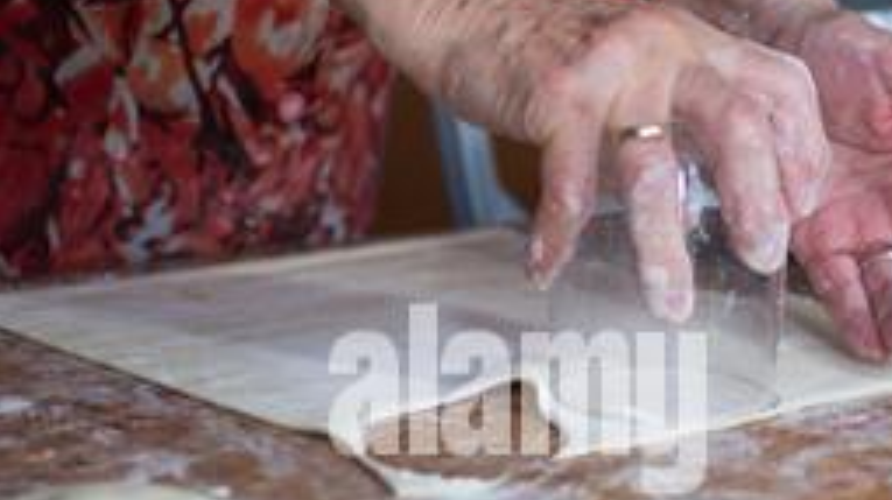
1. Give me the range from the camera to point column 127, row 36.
105.1 cm
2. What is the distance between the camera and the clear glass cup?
94.0 cm
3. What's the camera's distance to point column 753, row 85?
84.7 cm
